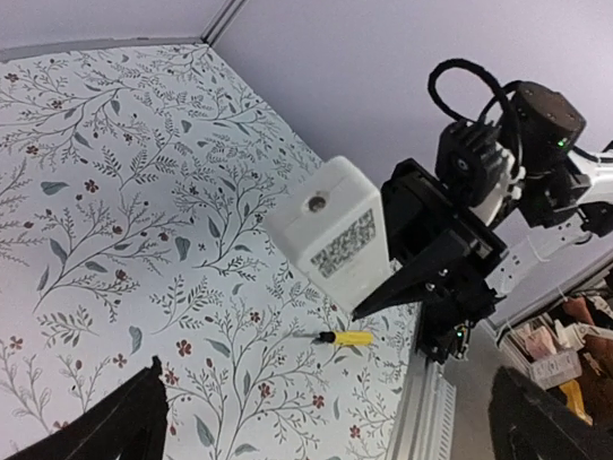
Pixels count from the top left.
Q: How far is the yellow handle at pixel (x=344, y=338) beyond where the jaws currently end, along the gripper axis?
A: Estimated 29.3 cm.
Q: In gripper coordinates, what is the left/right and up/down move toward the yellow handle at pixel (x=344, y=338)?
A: Move the gripper 2.1 cm right and 28.3 cm down.
